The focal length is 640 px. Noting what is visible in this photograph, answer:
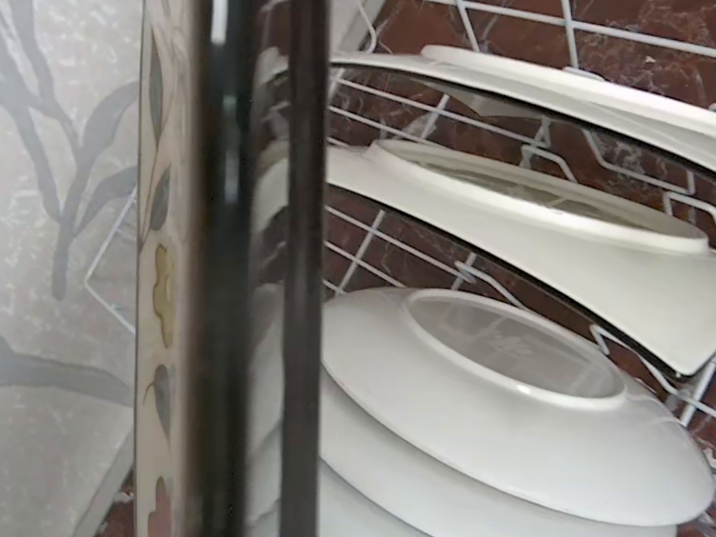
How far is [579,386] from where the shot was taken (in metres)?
0.325

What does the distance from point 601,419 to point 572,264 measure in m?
0.095

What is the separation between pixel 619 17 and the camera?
491 millimetres

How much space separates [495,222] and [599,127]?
1.88 inches

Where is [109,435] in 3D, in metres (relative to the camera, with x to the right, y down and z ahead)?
(-0.238, 0.148, 0.594)

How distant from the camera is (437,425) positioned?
27.5 cm

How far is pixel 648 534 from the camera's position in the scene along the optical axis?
28.2cm

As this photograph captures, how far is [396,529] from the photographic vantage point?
268mm

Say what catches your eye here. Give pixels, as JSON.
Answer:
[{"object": "black square plate", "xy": [219, 144]}]

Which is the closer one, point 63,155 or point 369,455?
point 369,455

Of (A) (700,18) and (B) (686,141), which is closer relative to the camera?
(B) (686,141)

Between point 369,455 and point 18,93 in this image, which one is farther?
point 18,93

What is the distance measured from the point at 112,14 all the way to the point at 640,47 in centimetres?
38.3

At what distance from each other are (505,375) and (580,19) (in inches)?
12.60

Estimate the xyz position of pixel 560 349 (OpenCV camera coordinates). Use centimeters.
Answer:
(10.4, 3.9, 36.3)

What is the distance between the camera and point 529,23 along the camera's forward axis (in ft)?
1.719

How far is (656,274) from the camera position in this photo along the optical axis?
0.808 feet

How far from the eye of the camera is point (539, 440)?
27.9cm
